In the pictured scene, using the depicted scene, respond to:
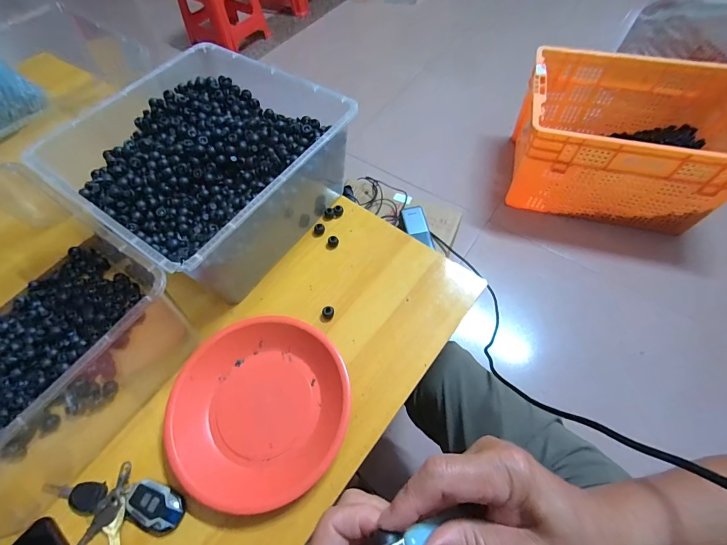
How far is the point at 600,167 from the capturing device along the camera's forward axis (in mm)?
924

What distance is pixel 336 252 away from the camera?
502 millimetres

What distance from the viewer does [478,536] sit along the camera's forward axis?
0.19m

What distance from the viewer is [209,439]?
38.0cm

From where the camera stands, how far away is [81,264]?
1.631 feet

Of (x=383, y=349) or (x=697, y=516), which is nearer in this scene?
(x=697, y=516)

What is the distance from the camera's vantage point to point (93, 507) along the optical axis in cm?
35.6

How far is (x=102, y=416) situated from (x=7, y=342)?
0.537 feet

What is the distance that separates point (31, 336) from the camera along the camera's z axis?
437mm

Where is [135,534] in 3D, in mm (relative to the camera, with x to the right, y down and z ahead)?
(-222, 256, 346)

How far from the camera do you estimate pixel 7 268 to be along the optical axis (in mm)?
490

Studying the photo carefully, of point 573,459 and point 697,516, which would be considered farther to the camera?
point 573,459

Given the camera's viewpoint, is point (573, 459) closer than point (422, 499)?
No

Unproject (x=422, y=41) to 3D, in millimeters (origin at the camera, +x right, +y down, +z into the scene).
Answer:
(288, -1136, 1744)

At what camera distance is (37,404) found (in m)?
0.28

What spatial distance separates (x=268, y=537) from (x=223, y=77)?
0.61 m

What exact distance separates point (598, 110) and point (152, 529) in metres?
1.50

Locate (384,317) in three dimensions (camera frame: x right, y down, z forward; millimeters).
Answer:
(26, 57, 450)

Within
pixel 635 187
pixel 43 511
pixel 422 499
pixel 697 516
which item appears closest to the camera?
pixel 422 499

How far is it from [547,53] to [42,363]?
1.41 meters

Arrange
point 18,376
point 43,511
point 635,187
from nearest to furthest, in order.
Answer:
1. point 43,511
2. point 18,376
3. point 635,187

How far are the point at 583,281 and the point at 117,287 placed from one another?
1126mm

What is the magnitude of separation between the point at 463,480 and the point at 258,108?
21.56 inches
